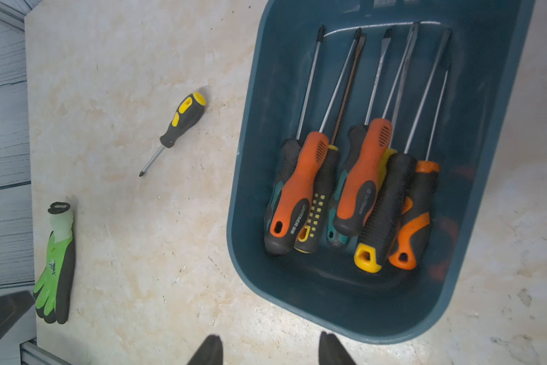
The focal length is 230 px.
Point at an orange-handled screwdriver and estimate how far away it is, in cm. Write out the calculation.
Position in the image: (295, 198)
Opposite edges: (275, 254), (356, 29)
Apparent span = √((356 - 275)² + (254 - 29)²) = 239 px
Real span ≈ 20.2 cm
Depth = focal length · real span / apparent span = 230 · 20.2 / 239 = 19.4 cm
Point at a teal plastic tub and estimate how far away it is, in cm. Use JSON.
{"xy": [382, 307], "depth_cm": 18.2}
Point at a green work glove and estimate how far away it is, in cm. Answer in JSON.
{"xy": [52, 287], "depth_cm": 45.2}
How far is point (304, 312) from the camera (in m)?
0.174
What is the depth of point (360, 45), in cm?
20.7
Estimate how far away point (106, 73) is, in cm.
38.7
